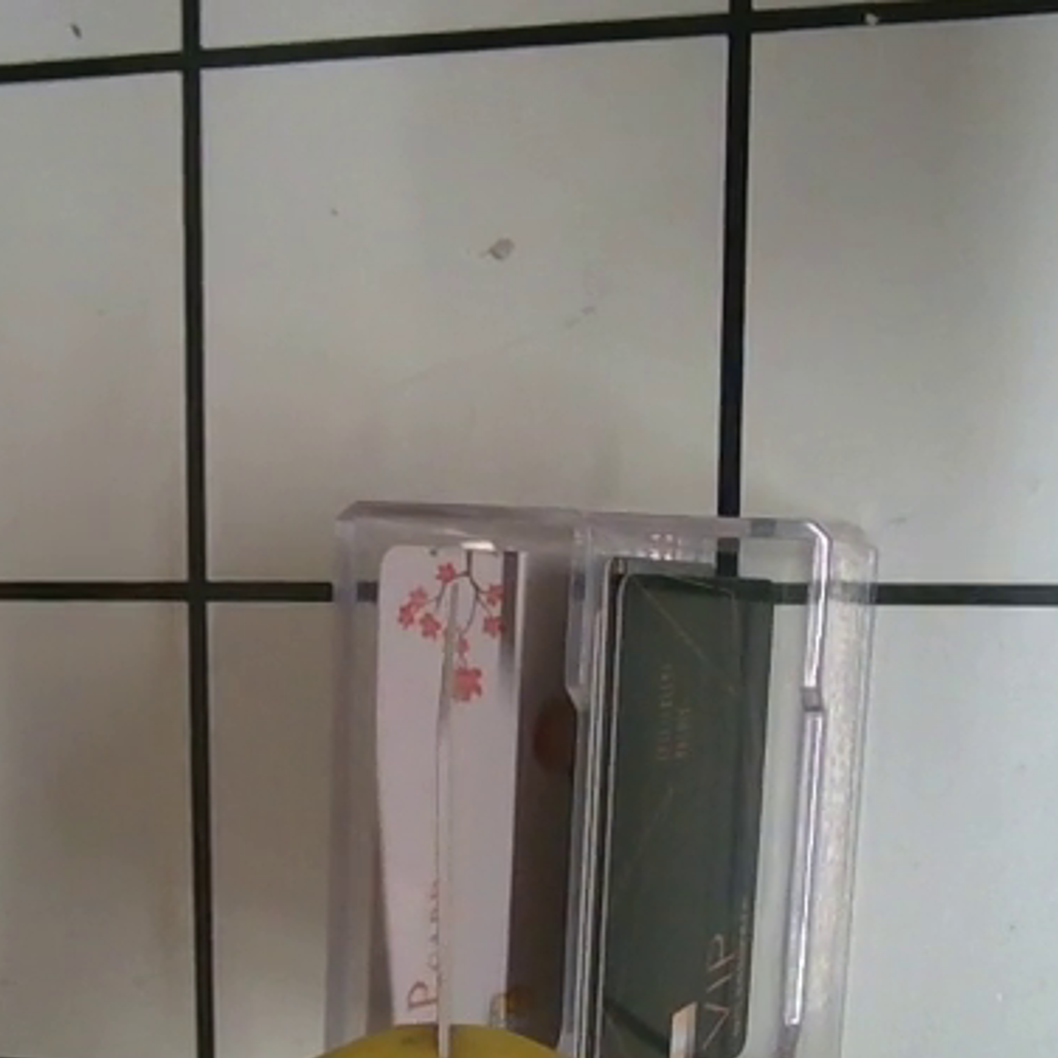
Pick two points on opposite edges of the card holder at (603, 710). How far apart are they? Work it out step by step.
Actual span ≈ 9.6 cm
Edges: (337, 813), (854, 837)
Apparent span = √((854 − 337)² + (837 − 813)²) = 518 px
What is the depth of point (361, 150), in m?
0.205
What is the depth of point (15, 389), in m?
0.219
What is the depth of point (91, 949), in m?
0.227
